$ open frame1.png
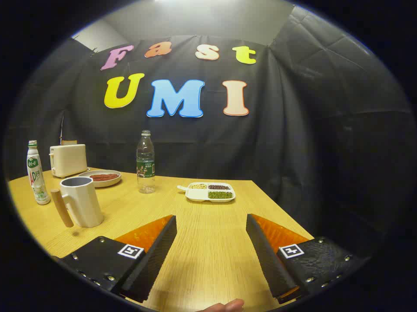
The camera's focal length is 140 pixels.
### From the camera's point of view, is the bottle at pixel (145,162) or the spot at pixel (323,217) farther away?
the spot at pixel (323,217)

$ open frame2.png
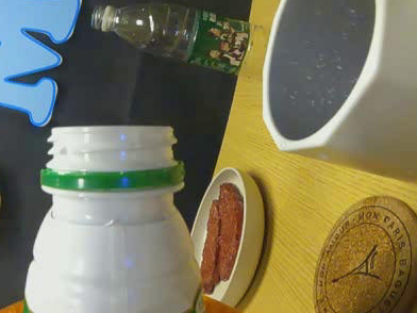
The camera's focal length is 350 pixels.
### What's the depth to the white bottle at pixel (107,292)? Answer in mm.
77mm

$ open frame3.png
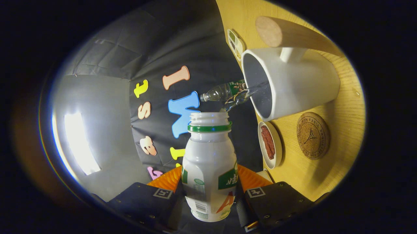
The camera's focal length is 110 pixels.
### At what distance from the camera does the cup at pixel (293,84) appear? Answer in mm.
52mm

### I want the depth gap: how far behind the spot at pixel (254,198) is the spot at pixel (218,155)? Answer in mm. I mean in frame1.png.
420mm

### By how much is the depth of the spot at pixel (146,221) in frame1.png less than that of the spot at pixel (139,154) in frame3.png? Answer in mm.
763mm

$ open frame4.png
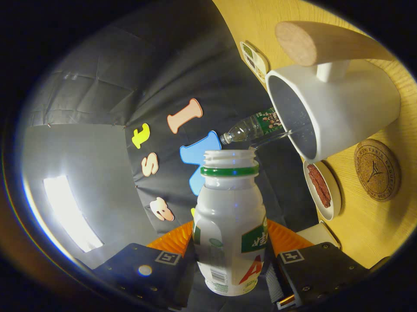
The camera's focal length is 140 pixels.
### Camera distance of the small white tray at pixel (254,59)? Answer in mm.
293mm

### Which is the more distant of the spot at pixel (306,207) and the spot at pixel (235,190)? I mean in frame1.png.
the spot at pixel (306,207)

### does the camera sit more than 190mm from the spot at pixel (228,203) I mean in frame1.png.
yes

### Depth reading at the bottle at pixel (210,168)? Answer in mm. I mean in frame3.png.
79mm

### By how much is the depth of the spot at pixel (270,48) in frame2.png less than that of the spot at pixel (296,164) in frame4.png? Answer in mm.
434mm

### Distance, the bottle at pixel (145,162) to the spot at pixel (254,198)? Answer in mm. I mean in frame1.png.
350mm

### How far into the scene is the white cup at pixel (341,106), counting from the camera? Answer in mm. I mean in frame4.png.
42mm

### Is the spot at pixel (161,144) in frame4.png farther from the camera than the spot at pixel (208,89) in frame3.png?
yes

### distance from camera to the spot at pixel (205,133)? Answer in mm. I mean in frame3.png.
85mm

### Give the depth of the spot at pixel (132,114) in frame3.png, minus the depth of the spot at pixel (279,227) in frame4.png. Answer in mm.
920mm

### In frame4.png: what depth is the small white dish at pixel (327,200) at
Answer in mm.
227mm

